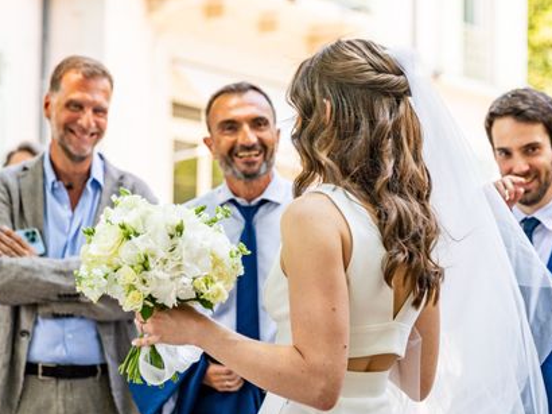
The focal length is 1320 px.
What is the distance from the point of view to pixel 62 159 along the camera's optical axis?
4.89 m

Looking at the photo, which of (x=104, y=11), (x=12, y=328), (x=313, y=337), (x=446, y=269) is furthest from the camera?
(x=104, y=11)

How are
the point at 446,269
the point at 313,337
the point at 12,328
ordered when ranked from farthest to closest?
the point at 12,328, the point at 446,269, the point at 313,337

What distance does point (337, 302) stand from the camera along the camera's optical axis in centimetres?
290

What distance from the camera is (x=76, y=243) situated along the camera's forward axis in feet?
16.1

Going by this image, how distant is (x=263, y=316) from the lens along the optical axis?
4546 mm

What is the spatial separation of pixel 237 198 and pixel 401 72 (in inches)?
63.6

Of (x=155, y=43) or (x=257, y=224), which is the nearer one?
(x=257, y=224)

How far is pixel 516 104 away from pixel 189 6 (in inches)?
461

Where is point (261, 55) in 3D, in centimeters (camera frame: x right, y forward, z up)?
(-18, 1732, 197)

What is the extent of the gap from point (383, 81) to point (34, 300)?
1.94 m

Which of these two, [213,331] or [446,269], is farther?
[446,269]

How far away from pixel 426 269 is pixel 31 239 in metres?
2.11

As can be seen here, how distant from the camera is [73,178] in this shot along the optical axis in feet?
16.2

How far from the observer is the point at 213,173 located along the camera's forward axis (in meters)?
16.4

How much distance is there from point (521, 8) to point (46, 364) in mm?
19010

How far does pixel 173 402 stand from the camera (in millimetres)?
4396

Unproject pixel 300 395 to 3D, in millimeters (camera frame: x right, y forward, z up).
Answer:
(55, 2928, -421)

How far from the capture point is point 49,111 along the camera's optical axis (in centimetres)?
501

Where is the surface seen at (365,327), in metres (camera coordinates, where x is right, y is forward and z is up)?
(0.21, 3.03, -0.28)

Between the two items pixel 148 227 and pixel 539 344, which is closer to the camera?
pixel 148 227

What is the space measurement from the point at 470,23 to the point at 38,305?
1774 cm

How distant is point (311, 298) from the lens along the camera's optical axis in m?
2.89
